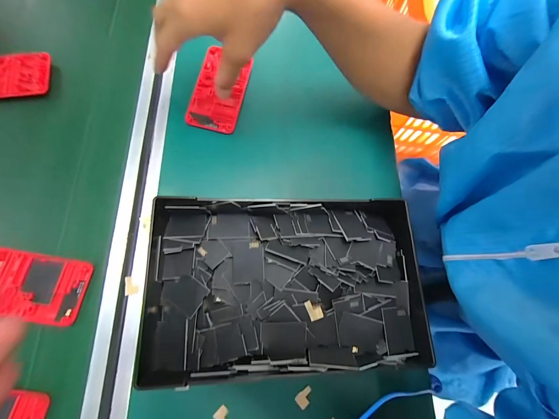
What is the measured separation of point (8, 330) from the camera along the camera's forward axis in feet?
0.278

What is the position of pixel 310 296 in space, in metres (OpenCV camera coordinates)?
(0.029, 0.083, 0.264)

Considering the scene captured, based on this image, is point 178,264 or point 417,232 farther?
point 417,232

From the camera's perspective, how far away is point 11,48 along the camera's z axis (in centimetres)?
93.4

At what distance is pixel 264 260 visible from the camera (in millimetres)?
275

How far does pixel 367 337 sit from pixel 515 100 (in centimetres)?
22.6

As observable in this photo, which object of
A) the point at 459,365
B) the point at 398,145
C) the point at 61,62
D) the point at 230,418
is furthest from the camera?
the point at 61,62

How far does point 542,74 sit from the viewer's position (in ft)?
0.576

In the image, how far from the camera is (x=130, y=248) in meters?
0.298

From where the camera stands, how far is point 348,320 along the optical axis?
0.868ft

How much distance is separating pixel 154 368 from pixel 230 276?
0.328 feet

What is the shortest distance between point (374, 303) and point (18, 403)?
33.1 cm

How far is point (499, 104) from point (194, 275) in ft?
0.954

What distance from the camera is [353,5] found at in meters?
0.248

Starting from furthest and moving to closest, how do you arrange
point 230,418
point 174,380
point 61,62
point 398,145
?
1. point 61,62
2. point 398,145
3. point 230,418
4. point 174,380

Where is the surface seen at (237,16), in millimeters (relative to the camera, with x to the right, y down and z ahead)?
(-34, -158, 227)

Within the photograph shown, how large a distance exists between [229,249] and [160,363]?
0.116 meters

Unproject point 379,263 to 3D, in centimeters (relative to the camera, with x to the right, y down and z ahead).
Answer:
(10.2, 5.4, 28.2)

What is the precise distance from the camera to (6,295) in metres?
0.266

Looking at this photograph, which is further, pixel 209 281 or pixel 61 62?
pixel 61 62

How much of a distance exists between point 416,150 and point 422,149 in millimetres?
12

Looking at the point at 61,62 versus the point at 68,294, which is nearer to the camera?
the point at 68,294

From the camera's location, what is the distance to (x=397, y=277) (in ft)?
0.933
